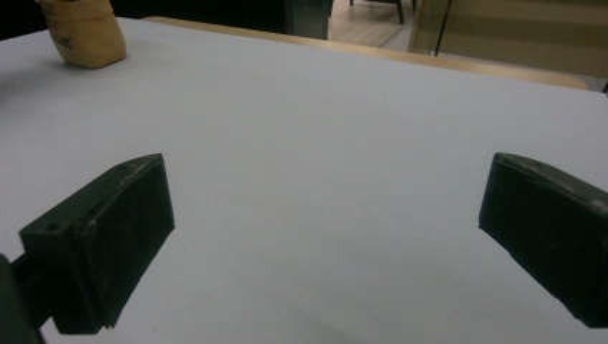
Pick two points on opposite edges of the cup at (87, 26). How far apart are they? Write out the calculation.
True size ≈ 7.7 cm
Endpoints: (53, 40), (113, 17)
Size in pixels = √((113 − 53)² + (40 − 17)²) = 64 px
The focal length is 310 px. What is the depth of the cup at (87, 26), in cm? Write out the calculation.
Distance from the camera = focal length × true size ÷ size in pixels = 310 × 7.7 ÷ 64 = 37.3 cm
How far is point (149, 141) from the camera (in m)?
0.268
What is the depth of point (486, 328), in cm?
13.9
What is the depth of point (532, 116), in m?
0.282
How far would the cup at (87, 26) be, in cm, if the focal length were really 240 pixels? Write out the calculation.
Distance from the camera = focal length × true size ÷ size in pixels = 240 × 7.7 ÷ 64 = 28.9 cm
